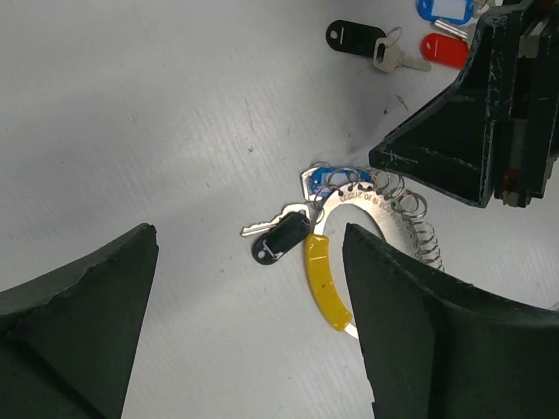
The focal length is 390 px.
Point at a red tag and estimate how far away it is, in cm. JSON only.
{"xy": [440, 49], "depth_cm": 30.3}
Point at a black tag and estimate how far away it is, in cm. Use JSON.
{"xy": [346, 37], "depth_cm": 28.5}
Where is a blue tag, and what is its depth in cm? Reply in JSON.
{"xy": [437, 4], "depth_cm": 29.9}
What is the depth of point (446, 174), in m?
0.229
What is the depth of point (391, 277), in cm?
9.8
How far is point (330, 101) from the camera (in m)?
0.288
